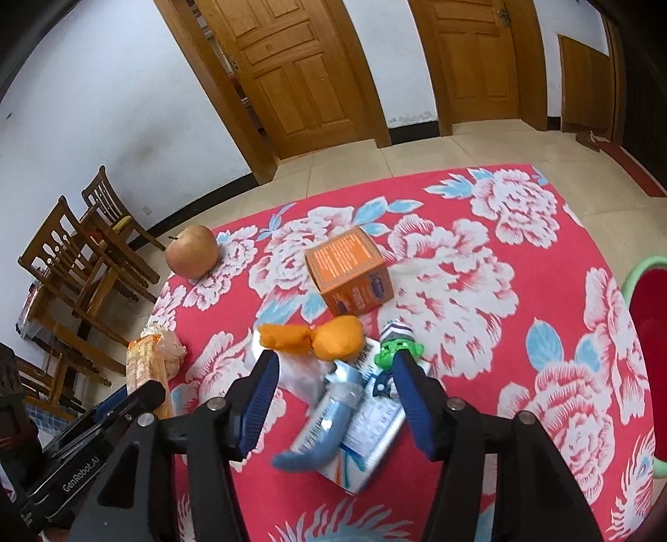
viewer distance to the spot at (407, 476) ... 11.7 centimeters
foreground pick, the spot at (212, 270) vs the spot at (340, 186) ... the spot at (212, 270)
depth reading for the spot at (494, 382) ... 13.2 centimeters
the spot at (334, 376) distance to camera ... 13.4 centimeters
